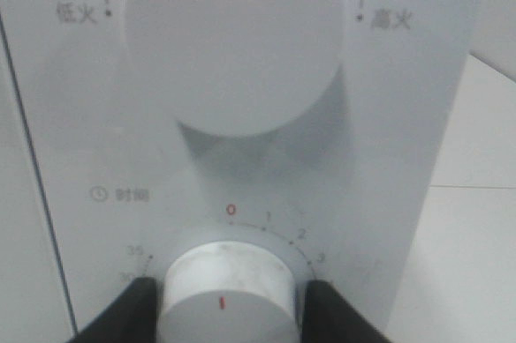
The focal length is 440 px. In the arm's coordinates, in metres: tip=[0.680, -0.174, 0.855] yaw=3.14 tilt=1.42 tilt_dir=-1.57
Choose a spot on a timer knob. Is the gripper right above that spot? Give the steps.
Timer knob: at (229, 317)
Where the gripper would land: (234, 310)
Offset right in the picture: about -0.002 m
Offset up in the picture: about -0.014 m
Picture right, in the arm's axes = (cos(yaw), sin(yaw)) = (cos(3.14), sin(3.14)) = (-1.000, 0.002)
Picture up, in the arm's axes = (-sin(yaw), cos(yaw)) = (-0.002, -1.000)
Move = offset right * picture right + offset up * picture up = -0.002 * (-1.000, 0.002) + (-0.014) * (-0.002, -1.000) = (0.002, 0.014) m
New position = tip + move = (0.680, -0.174) + (0.002, 0.014) = (0.682, -0.160) m
Length of the move = sqrt(0.002^2 + 0.014^2) = 0.014 m
Lined up (within 0.02 m)? 0.014 < 0.02, so yes
